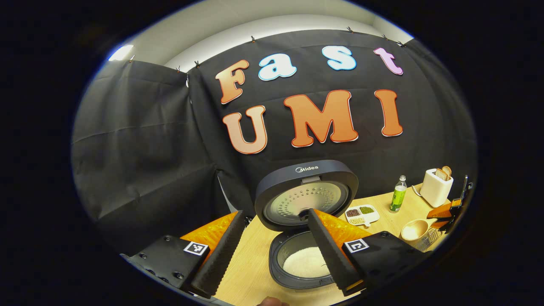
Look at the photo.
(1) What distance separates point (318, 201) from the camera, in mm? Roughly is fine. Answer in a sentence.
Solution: The camera is 292mm from point (318, 201).
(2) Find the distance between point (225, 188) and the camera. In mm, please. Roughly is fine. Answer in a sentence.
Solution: Point (225, 188) sits about 1100mm away.
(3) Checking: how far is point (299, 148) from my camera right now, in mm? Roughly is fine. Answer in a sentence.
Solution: I'd estimate 734mm.
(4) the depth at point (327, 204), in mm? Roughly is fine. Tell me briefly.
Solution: Approximately 307mm.
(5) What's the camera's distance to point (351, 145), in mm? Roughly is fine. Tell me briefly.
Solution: Around 624mm.
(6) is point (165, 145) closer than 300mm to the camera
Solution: no
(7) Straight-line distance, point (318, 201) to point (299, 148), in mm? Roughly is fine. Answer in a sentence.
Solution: They're about 472mm apart.
